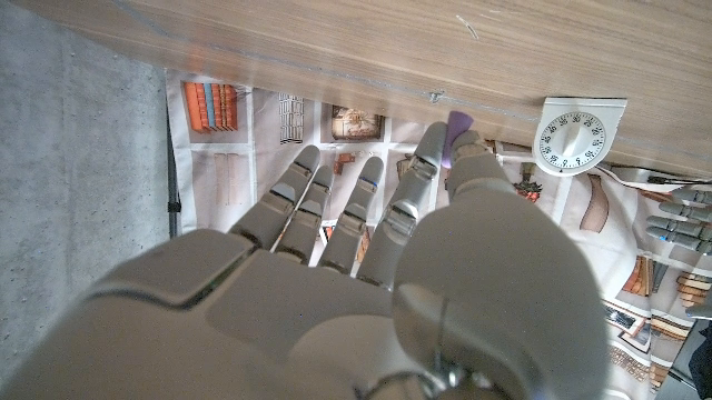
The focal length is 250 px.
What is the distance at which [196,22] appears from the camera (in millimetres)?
299

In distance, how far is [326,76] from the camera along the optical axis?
40.5 centimetres

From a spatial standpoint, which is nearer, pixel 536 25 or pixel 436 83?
pixel 536 25

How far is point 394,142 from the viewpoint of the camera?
26.31 inches

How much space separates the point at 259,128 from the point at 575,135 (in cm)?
65.0

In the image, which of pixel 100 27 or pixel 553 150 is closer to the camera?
pixel 553 150

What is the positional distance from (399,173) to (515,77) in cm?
41.6

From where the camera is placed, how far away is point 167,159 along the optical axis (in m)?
0.737

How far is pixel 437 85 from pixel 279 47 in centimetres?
21.7

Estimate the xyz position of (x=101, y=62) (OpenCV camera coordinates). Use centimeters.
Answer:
(-52.8, -27.6, 50.5)

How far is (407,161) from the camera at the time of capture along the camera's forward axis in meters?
0.679

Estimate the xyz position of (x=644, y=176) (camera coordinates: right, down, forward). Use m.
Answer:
(0.777, -0.082, 0.675)

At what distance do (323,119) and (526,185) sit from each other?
0.584 metres

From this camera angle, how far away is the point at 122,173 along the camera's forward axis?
0.594 metres

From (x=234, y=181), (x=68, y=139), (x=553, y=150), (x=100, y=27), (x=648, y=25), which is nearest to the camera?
(x=648, y=25)

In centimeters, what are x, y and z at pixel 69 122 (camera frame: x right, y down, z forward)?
(-54.4, -14.9, 46.3)

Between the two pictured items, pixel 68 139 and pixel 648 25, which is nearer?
pixel 648 25

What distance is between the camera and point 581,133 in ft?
0.983

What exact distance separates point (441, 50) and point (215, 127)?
0.617 m

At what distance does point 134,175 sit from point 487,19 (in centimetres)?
80.0

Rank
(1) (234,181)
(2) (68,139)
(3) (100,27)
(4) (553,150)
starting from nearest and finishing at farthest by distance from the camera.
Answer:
(4) (553,150)
(3) (100,27)
(2) (68,139)
(1) (234,181)

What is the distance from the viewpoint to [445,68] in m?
0.286

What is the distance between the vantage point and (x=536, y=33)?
0.642 feet
